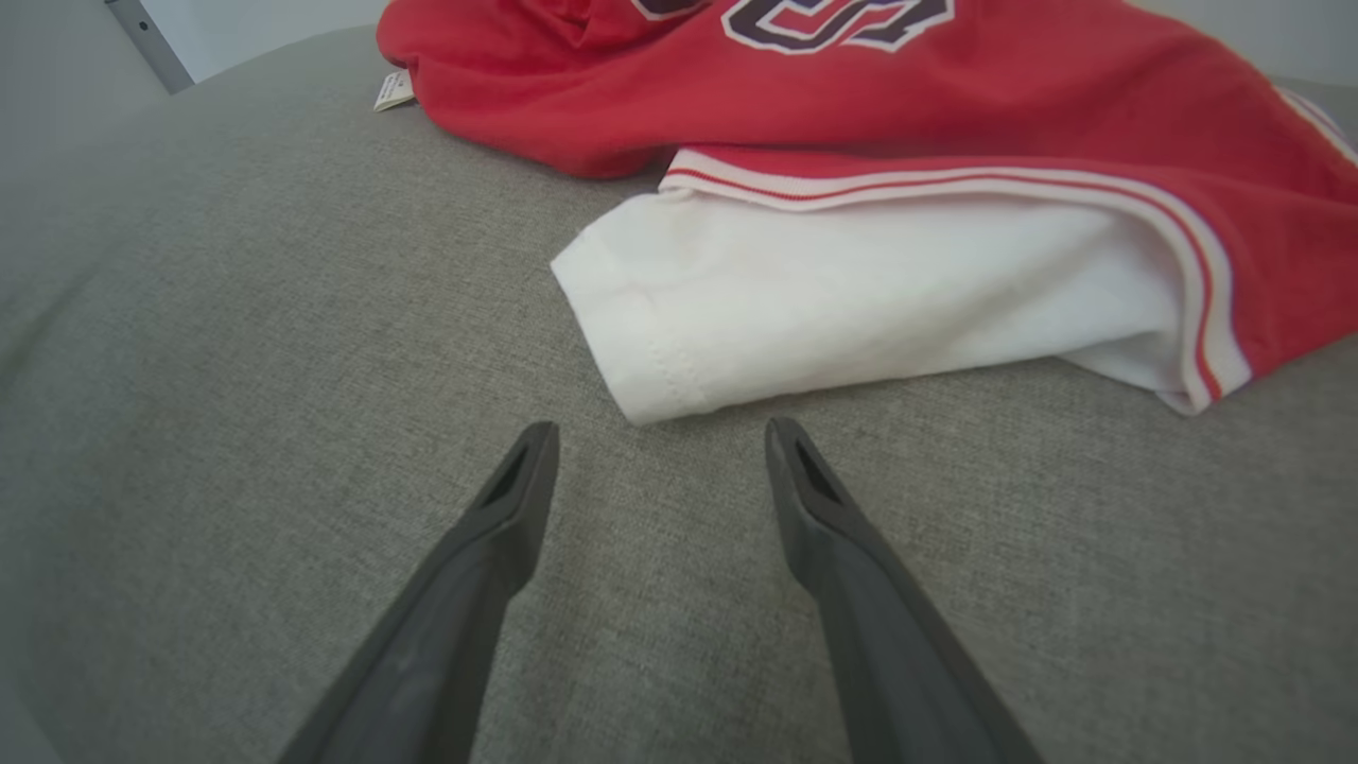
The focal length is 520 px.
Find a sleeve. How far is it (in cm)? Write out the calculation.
Location: (850, 308)
Endpoints: (572, 309), (1184, 296)
Apparent span = sqrt((1184 - 572)^2 + (309 - 296)^2) = 612 px
Actual span: about 13.8 cm
Depth = focal length * actual span / apparent span = 520 * 13.8 / 612 = 11.7 cm
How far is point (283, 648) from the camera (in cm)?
11.1
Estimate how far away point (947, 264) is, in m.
0.114
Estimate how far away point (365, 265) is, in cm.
17.7
